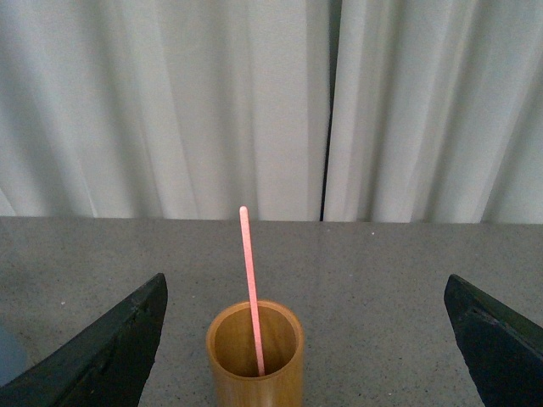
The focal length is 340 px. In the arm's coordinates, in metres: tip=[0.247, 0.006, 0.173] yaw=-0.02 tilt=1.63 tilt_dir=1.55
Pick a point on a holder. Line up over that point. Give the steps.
Holder: at (251, 355)
Spot straight below the gripper: below the image
Offset right in the image ≈ -0.033 m
Offset up in the image ≈ 0.147 m
Image right, in the arm's axes = (cos(yaw), sin(yaw)) = (cos(-0.02), sin(-0.02)) = (1.000, -0.020)
Image up, in the arm's axes = (-sin(yaw), cos(yaw)) = (0.020, 1.000)
Move = offset right * image right + offset up * image up = -0.033 * (1.000, -0.020) + 0.147 * (0.020, 1.000) = (-0.030, 0.148) m
Goal = tip + move = (0.247, 0.006) + (-0.030, 0.148) = (0.217, 0.154) m
Length of the move = sqrt((-0.030)^2 + 0.148^2) = 0.151 m
Lined up to begin with (within 0.02 m)? 0.151 >= 0.02, so no
